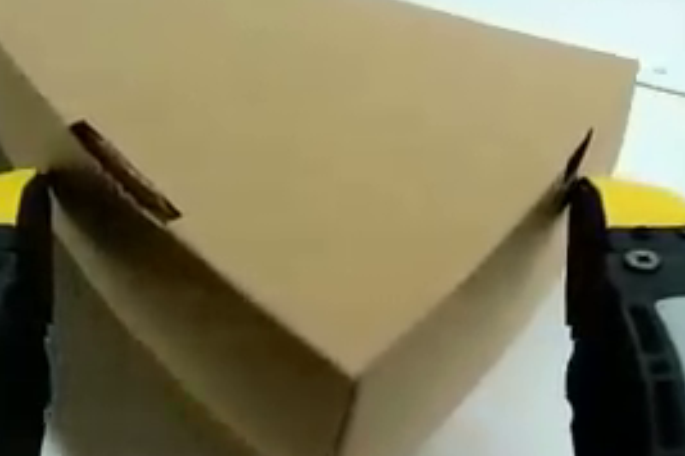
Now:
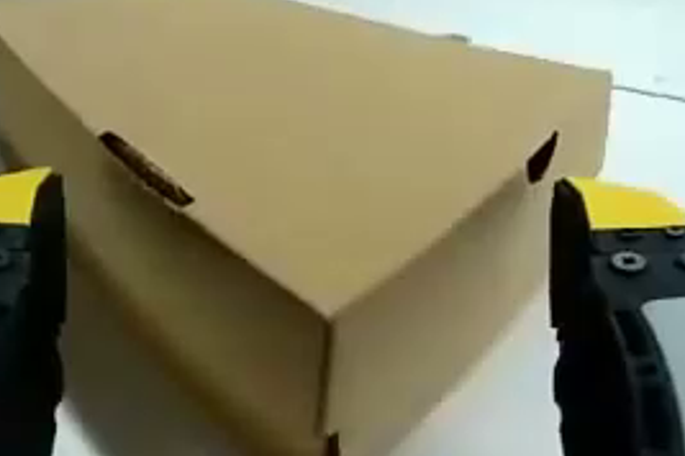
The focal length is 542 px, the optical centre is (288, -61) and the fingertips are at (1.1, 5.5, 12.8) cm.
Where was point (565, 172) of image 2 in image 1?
[587, 170]
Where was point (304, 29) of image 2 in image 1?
[306, 6]
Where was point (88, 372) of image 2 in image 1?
[69, 371]
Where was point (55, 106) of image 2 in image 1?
[25, 87]
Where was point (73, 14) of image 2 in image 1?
out of view
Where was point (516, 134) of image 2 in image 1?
[549, 134]
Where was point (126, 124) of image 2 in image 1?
[102, 114]
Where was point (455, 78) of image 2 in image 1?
[476, 65]
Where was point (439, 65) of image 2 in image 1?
[459, 50]
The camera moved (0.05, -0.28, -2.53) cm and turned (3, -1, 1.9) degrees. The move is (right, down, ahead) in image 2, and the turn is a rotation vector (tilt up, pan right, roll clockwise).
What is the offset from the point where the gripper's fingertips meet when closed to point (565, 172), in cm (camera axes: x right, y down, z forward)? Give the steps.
Match in image 1: (587, 170)
Lens distortion: too large to triangulate
Depth by eye: about 14.5 cm
Right of the camera: about 8.9 cm
Down from the camera: about 7.5 cm
From the fingertips = (right, down, depth) - fingertips = (8.9, 7.5, 14.5) - (1.1, 5.5, 12.8) = (7.8, 2.0, 1.7) cm
If I closed now, would that point be between the fingertips? no
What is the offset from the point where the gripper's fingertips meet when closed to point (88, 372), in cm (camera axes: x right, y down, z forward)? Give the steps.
Match in image 1: (69, 371)
Lens distortion: too large to triangulate
Depth by eye: about 13.3 cm
Right of the camera: about -7.0 cm
Down from the camera: about 15.2 cm
From the fingertips = (right, down, depth) - fingertips = (-7.0, 15.2, 13.3) - (1.1, 5.5, 12.8) = (-8.1, 9.7, 0.5) cm
If I closed now, would that point be between the fingertips? no
